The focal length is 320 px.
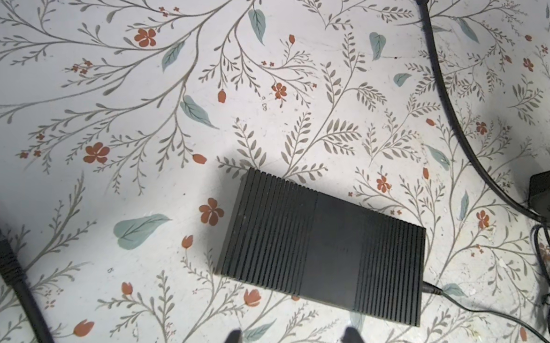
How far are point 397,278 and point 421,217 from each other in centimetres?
7.1

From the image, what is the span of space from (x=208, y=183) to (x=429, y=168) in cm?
19.5

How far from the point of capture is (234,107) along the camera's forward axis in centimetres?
24.7

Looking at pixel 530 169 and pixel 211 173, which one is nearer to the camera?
pixel 211 173

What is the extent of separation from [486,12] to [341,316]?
371 millimetres

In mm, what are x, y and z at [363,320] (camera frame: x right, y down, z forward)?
(66, 102, 231)

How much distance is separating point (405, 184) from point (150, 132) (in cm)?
20.9

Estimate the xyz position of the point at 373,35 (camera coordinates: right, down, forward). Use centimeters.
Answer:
(9.8, -12.5, 30.5)

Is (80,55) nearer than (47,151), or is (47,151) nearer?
(47,151)

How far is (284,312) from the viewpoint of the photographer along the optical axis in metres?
0.218

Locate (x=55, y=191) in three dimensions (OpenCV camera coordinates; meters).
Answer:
(-0.133, 0.011, 0.202)

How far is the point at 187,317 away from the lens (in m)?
0.202

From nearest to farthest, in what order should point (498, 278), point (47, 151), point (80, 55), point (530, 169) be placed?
1. point (47, 151)
2. point (80, 55)
3. point (498, 278)
4. point (530, 169)

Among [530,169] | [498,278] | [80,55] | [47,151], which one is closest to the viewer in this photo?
[47,151]

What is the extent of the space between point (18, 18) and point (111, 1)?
0.194 feet

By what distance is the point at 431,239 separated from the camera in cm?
26.3

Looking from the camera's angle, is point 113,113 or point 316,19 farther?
point 316,19

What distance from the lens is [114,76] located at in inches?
9.00

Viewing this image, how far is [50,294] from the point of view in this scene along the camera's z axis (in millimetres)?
188

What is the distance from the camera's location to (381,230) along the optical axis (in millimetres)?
224

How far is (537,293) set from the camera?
278mm

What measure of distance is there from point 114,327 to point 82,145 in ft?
0.354

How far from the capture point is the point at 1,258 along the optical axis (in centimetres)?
17.6
